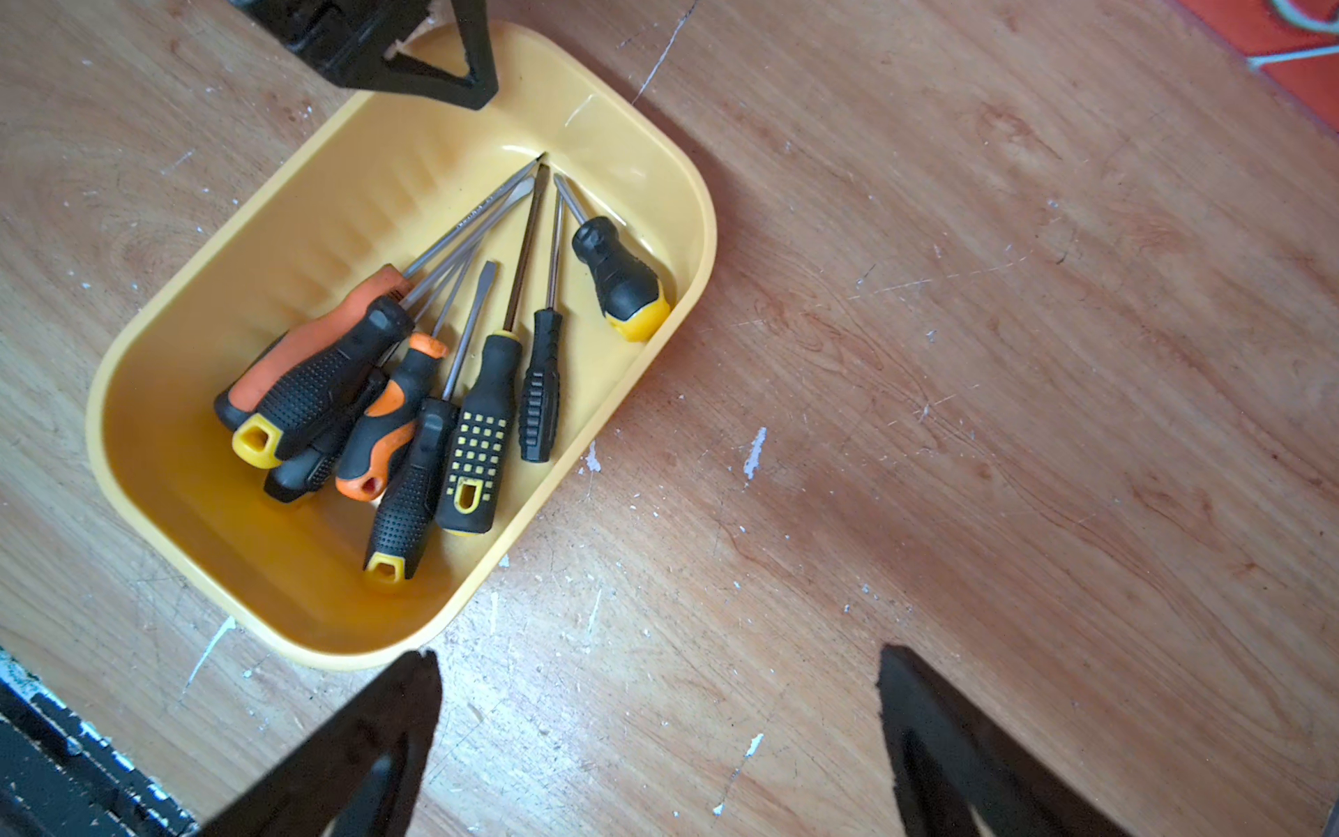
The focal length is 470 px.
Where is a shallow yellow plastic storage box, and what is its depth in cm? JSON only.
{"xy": [310, 196], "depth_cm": 21.2}
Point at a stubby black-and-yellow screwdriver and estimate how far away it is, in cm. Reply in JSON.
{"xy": [622, 282], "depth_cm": 24.0}
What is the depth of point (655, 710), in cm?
24.1
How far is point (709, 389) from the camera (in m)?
0.264
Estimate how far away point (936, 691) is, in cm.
7.9
